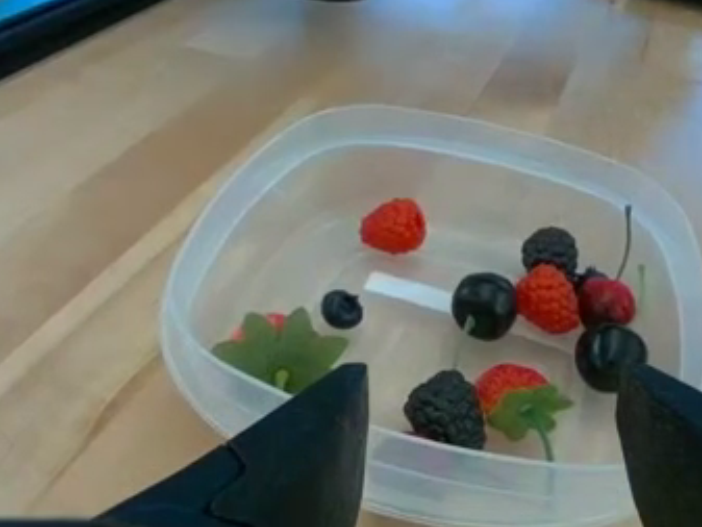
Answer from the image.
What is the depth value of the point at (59,42)? About 42 cm.
In this picture, how far from the camera is the point at (613,9)? About 57 cm.
Report the depth value at the point at (28,273). About 27 cm.
How far does the camera sit from the point at (419,157)? About 29 cm.
Could you estimate how far the point at (7,217) is from the camera? About 30 cm.
